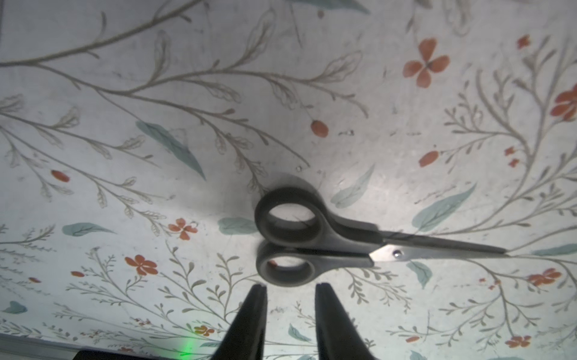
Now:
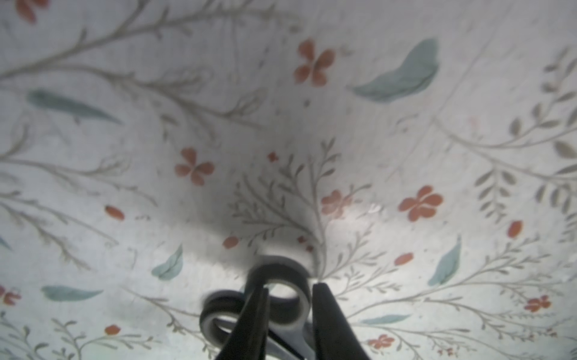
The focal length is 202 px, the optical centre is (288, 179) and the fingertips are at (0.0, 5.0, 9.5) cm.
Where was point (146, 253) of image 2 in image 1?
[334, 175]
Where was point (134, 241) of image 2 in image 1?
[327, 163]
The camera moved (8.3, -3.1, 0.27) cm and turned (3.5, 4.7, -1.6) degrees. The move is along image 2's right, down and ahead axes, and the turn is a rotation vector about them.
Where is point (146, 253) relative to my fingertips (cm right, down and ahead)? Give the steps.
In image 1: (334, 175)
Lens distortion: small
Corrected for the turn = (334, 175) rotated by (-3.5, -4.7, 1.6) degrees = (317, 188)
Shift in x = 317 - 146 = 171 px
Pixels from centre = 317 - 288 = 29 px
Depth = (focal length * move right - pixels from centre * move ahead) / shift = (202 * 8.3 - 29 * 0.27) / 171 = (1676.6 - 7.83) / 171 = 1668.77 / 171 = 9.8 cm
Right of the camera ≈ -6.9 cm
Down from the camera ≈ 3.3 cm
From the fingertips = (right, down, depth) - fingertips = (-6.9, 3.3, 9.8) - (0.0, 5.0, 9.5) = (-6.9, -1.7, 0.3) cm
If I closed now, would that point be between the fingertips? no
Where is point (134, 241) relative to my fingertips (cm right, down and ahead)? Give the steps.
In image 1: (327, 163)
Lens distortion: small
Corrected for the turn = (327, 163) rotated by (-3.5, -4.7, 1.6) degrees = (310, 176)
Shift in x = 310 - 134 = 176 px
Pixels from centre = 310 - 288 = 22 px
Depth = (focal length * move right - pixels from centre * move ahead) / shift = (202 * 8.3 - 22 * 0.27) / 176 = (1676.6 - 5.94) / 176 = 1670.66 / 176 = 9.5 cm
Right of the camera ≈ -7.2 cm
Down from the camera ≈ 2.7 cm
From the fingertips = (right, down, depth) - fingertips = (-7.2, 2.7, 9.5) - (0.0, 5.0, 9.5) = (-7.2, -2.3, 0.0) cm
If I closed now, would that point be between the fingertips? no
